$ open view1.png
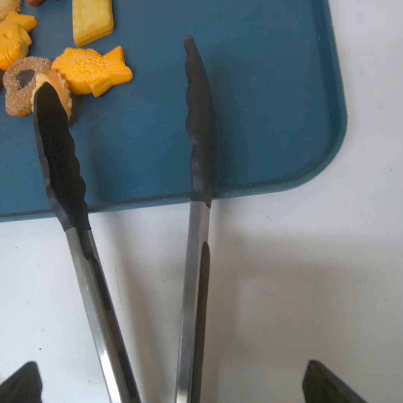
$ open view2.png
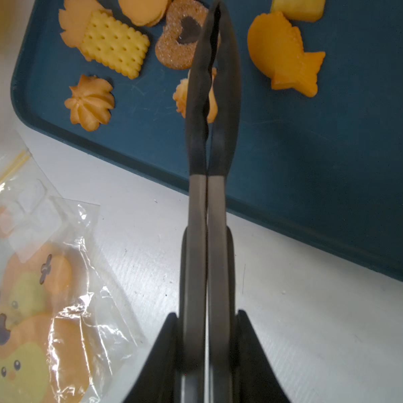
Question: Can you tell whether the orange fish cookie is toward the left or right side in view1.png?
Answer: Left

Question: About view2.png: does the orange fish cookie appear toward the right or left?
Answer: Right

